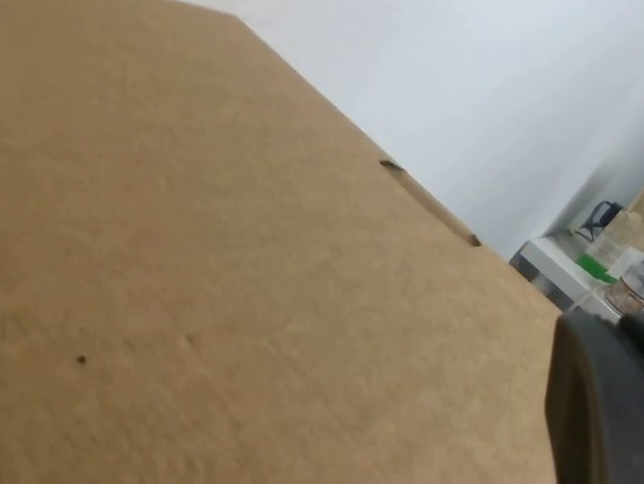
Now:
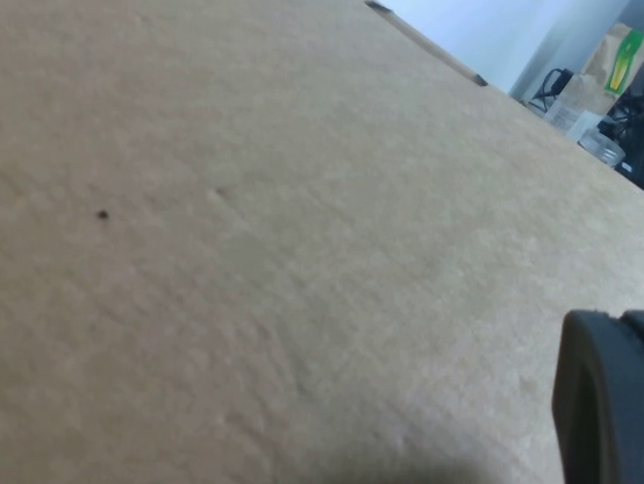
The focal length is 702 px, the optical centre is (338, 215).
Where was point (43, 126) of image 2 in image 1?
[59, 276]
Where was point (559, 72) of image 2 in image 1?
[609, 205]
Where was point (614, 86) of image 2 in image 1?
out of view
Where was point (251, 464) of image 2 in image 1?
out of view
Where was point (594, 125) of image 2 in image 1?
[639, 261]
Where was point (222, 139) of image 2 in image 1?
[206, 292]
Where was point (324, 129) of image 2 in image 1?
[301, 285]
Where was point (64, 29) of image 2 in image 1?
[97, 189]
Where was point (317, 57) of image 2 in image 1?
[313, 216]
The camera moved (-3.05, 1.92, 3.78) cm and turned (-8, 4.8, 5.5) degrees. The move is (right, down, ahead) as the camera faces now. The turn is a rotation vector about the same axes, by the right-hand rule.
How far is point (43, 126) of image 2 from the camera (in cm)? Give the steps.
In image 1: (59, 276)
Lens distortion: small
Corrected for the turn = (59, 276) rotated by (8, -4.8, -5.5) degrees = (-7, 209)
Disparity in y = 209 − 126 = 83 px
Pixels from centre = 209 − 215 = -6 px
Depth = (focal length × move down − pixels from centre × move ahead) ÷ disparity = (702 × 1.92 − (-6) × 3.78) ÷ 83 = (1347.84 − (-22.68)) ÷ 83 = 1370.52 ÷ 83 = 16.5 cm
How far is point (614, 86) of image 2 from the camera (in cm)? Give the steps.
In image 1: out of view, so can't triangulate
Depth by eye ≈ 128.3 cm
